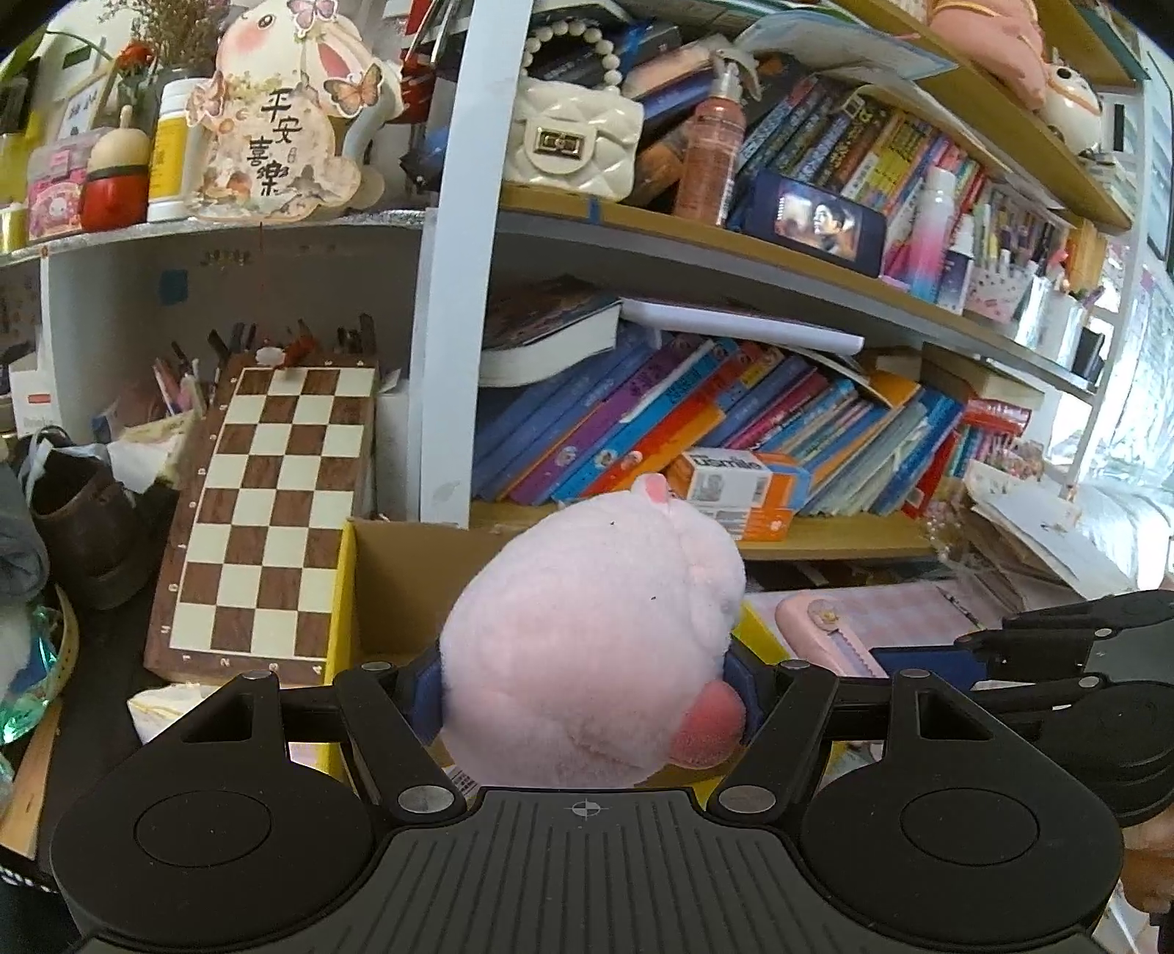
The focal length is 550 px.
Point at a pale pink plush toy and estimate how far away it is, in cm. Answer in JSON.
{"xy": [585, 647], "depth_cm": 10.5}
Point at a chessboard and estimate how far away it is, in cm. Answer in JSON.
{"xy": [279, 459], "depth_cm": 36.4}
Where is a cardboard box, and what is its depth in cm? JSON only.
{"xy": [752, 494], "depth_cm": 51.9}
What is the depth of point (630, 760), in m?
0.103
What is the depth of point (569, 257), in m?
0.603
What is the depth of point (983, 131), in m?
0.390
